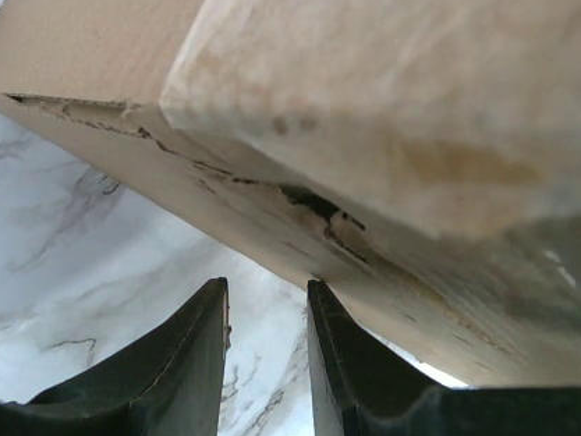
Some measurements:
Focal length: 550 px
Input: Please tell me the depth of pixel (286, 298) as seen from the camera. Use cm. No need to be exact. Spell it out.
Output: twenty-four centimetres
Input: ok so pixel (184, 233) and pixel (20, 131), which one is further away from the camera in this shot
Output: pixel (184, 233)
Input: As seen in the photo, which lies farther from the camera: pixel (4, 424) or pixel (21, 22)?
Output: pixel (21, 22)
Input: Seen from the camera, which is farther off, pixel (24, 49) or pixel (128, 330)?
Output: pixel (128, 330)
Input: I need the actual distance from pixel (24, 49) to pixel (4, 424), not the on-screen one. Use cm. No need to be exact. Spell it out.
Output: eleven centimetres
